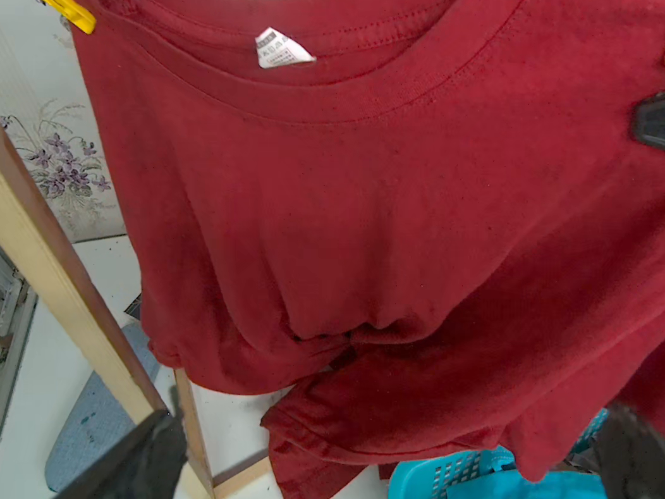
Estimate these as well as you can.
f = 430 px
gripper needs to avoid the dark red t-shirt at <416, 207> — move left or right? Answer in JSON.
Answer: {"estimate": "left"}
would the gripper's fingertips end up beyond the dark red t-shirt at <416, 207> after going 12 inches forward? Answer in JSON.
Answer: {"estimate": true}
